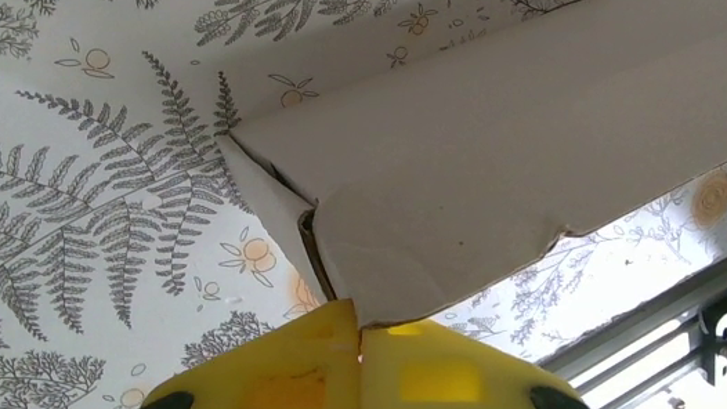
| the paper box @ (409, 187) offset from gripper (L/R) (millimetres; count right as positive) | 11 |
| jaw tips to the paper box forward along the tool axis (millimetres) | 31 |
